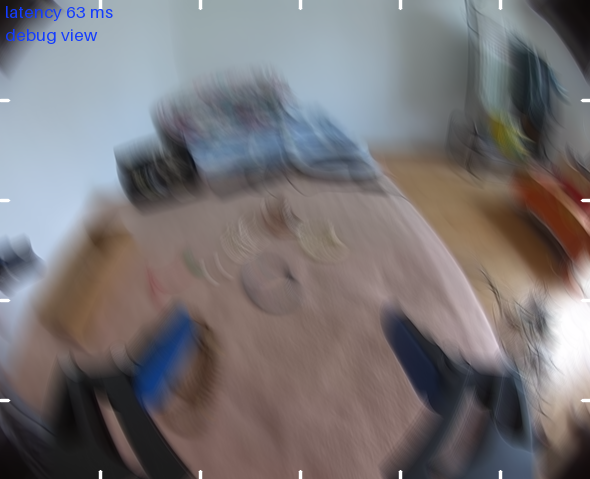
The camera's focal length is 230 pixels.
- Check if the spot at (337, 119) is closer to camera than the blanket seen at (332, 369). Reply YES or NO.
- NO
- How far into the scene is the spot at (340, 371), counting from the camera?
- Close to 21.5 centimetres.
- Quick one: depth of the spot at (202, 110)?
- 101.2 centimetres or so.
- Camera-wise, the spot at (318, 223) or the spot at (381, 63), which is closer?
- The closer one is the spot at (318, 223).
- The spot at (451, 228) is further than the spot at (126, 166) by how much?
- It's 34.8 centimetres farther away.
